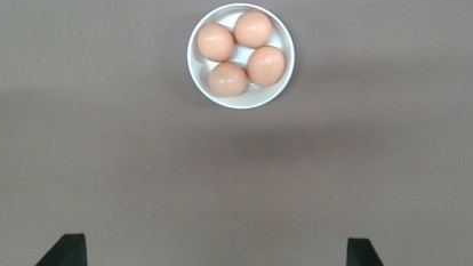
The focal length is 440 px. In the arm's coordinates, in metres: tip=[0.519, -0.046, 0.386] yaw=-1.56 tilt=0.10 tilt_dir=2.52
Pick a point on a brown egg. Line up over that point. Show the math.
Brown egg: pixel (265, 66)
Where the gripper would land: (254, 79)
Offset right in the image ≈ 0.013 m
Offset up in the image ≈ 0.016 m
Image right, in the arm's axes = (cos(yaw), sin(yaw)) = (cos(-1.56), sin(-1.56)) = (0.011, -1.000)
Image up, in the arm's axes = (-sin(yaw), cos(yaw)) = (1.000, 0.011)
Move = offset right * image right + offset up * image up = 0.013 * (0.011, -1.000) + 0.016 * (1.000, 0.011) = (0.016, -0.013) m
New position = tip + move = (0.519, -0.046) + (0.016, -0.013) = (0.535, -0.059) m
Length of the move = sqrt(0.016^2 + (-0.013)^2) = 0.021 m
Lined up to begin with (within 0.02 m)? 0.021 >= 0.02, so no
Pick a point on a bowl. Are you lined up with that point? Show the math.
Bowl: pixel (255, 95)
Where the gripper would land: (254, 79)
Offset right in the image ≈ 0.001 m
Offset up in the image ≈ -0.020 m
Image right, in the arm's axes = (cos(yaw), sin(yaw)) = (cos(-1.56), sin(-1.56)) = (0.011, -1.000)
Image up, in the arm's axes = (-sin(yaw), cos(yaw)) = (1.000, 0.011)
Move = offset right * image right + offset up * image up = 0.001 * (0.011, -1.000) + (-0.020) * (1.000, 0.011) = (-0.020, -0.001) m
New position = tip + move = (0.519, -0.046) + (-0.020, -0.001) = (0.499, -0.047) m
Length of the move = sqrt((-0.020)^2 + (-0.001)^2) = 0.02002 m
Lined up (within 0.02 m)? 0.02002 >= 0.02, so no
